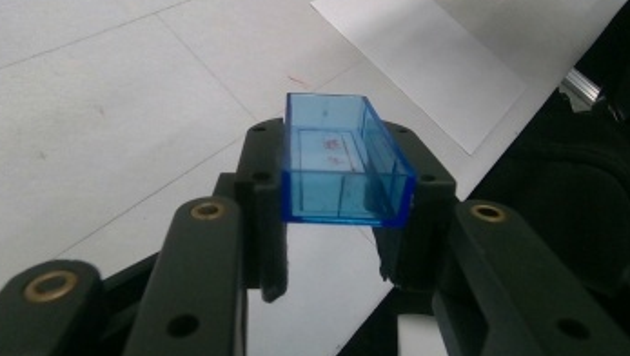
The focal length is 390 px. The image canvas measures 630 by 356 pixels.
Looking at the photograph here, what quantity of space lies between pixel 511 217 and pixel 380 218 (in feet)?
0.088

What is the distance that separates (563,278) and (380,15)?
0.863 feet

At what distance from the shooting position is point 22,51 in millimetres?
183

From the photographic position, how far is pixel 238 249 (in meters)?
0.068

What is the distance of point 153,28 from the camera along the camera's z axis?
0.217 m

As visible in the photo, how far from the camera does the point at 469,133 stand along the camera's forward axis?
0.264 m

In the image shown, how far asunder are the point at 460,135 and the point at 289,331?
17.0cm

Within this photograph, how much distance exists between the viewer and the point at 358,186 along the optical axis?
8.8cm

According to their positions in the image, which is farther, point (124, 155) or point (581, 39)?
point (581, 39)

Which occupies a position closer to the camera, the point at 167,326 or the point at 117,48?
the point at 167,326

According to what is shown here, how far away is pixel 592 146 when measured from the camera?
28.4cm

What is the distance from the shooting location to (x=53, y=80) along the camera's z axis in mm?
182

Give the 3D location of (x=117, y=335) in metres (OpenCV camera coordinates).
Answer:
(-0.033, 0.026, 0.063)

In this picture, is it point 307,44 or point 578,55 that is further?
point 578,55

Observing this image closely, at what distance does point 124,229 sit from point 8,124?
0.230 ft

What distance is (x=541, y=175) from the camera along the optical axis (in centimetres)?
27.6

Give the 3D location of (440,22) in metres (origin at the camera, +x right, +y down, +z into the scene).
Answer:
(0.097, -0.120, 0.312)
